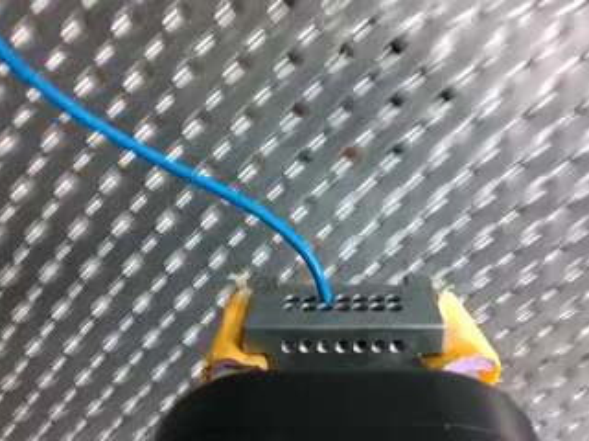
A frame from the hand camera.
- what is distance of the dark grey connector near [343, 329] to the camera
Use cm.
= 11.6
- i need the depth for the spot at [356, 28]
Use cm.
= 21.2
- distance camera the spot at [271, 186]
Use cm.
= 24.1
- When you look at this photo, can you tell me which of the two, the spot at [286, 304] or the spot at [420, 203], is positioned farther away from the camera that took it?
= spot at [420, 203]
